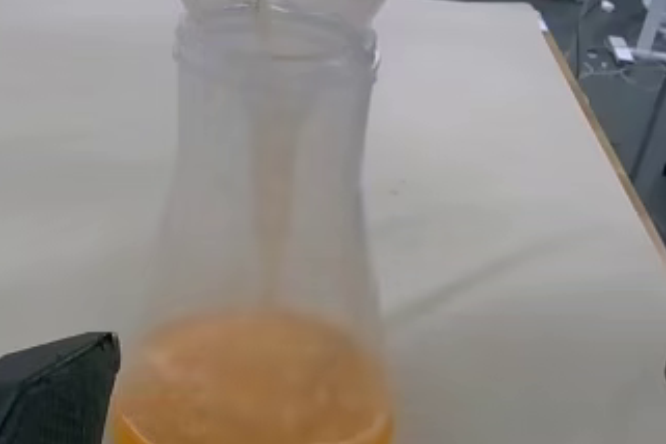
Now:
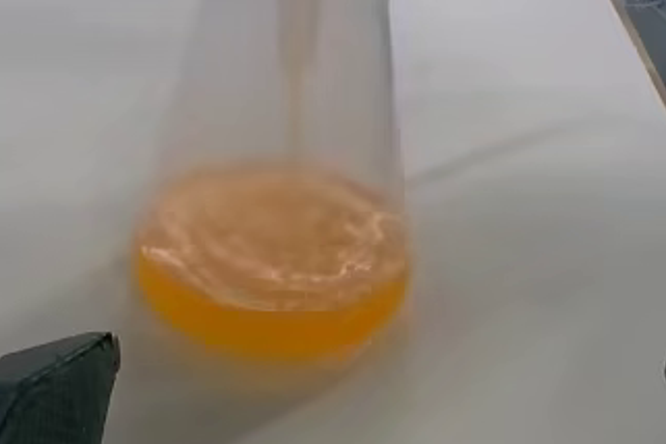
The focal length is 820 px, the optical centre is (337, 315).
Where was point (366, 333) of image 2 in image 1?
out of view
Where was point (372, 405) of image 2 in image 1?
out of view
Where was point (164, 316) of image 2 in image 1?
out of view
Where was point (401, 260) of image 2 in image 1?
[383, 404]
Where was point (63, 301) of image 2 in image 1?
out of view
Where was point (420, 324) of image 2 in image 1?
out of view
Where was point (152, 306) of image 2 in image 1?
out of view
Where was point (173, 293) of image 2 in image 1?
out of view
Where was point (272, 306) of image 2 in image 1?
out of view
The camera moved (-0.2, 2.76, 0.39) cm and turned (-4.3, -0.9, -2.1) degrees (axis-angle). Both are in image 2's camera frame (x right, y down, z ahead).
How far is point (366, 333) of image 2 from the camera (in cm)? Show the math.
In image 1: out of view, so can't triangulate
Estimated depth ≈ 23.9 cm
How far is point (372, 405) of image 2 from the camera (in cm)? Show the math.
In image 1: out of view, so can't triangulate
Estimated depth ≈ 22.0 cm
